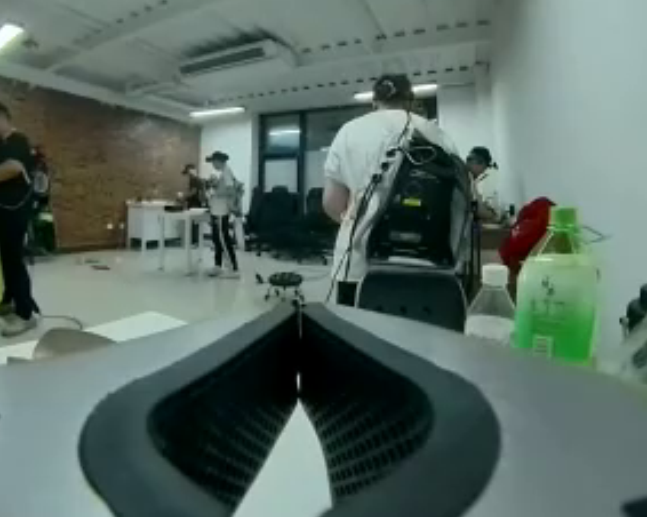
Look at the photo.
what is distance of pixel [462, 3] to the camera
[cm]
Estimated at 263.8 centimeters.
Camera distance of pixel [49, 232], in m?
Depth: 3.875 meters.
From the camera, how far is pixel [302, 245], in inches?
Depth: 198.4 inches.
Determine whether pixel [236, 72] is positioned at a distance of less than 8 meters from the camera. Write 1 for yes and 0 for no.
1
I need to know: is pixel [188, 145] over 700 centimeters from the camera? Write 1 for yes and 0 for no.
0
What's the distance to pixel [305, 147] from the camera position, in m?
I'd estimate 4.636 meters.
